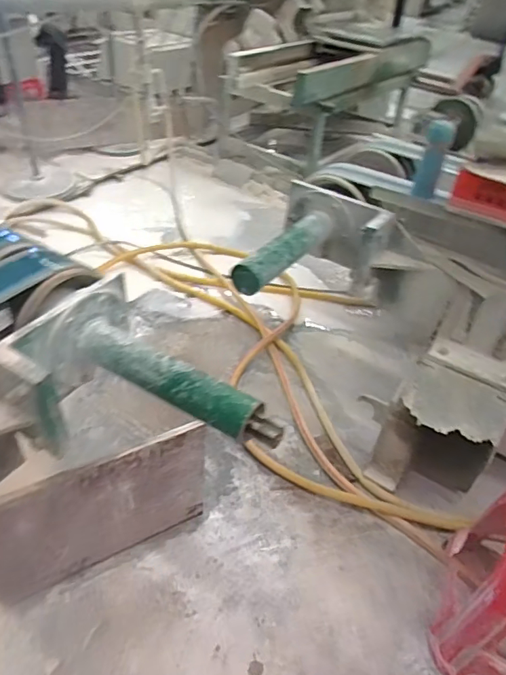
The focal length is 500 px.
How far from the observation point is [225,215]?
9.372ft

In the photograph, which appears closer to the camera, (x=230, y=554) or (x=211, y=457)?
(x=230, y=554)

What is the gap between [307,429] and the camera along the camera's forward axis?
5.654 ft

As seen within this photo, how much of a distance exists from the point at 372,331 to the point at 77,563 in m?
1.509

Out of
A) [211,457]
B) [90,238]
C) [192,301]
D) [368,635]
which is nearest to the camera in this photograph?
[368,635]

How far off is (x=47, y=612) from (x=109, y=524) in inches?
9.07

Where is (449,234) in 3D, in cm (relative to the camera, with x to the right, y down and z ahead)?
(53.1, -27.8, 134.1)

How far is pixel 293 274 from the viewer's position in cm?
238.0

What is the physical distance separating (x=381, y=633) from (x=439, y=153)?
1244mm

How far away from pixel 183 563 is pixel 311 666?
41.2cm

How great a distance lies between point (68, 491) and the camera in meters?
1.102

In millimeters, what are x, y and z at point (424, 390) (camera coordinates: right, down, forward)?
(493, 153, 1426)

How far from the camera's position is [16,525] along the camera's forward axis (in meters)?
1.070

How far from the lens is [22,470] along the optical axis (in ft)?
4.863

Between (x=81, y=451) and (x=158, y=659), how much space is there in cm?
68.1

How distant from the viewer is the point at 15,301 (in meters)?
0.956

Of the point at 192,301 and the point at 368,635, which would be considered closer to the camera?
the point at 368,635

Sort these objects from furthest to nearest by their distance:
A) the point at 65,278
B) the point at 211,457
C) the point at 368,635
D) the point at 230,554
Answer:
the point at 211,457
the point at 230,554
the point at 368,635
the point at 65,278

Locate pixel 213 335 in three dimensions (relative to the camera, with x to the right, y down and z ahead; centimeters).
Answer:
(-16.5, -1.0, 209.1)

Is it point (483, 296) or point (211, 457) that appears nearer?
point (483, 296)

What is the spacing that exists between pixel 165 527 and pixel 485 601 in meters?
0.819

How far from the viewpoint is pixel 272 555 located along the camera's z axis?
4.500 feet

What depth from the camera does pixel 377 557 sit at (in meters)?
1.368
